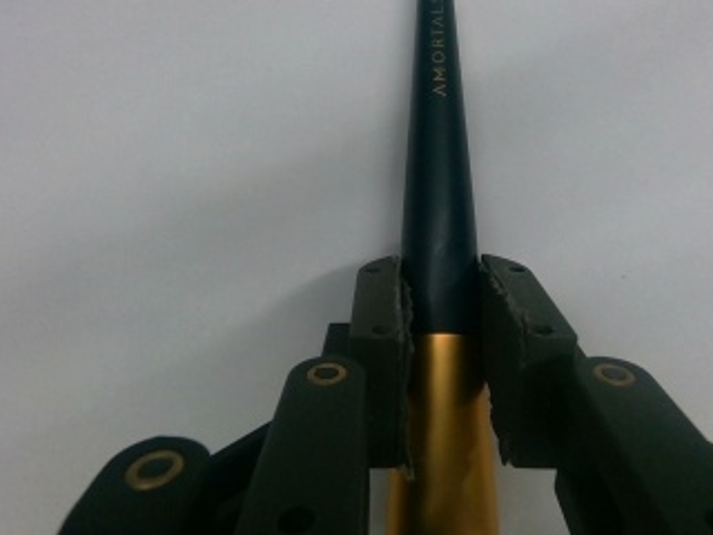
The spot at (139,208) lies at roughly 0.13 meters from the camera.
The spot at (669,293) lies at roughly 0.11 meters from the camera.
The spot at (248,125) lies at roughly 0.13 meters from the camera.
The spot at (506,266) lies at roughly 0.09 meters from the camera.
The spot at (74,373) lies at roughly 0.12 meters from the camera.
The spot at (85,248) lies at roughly 0.13 meters from the camera.
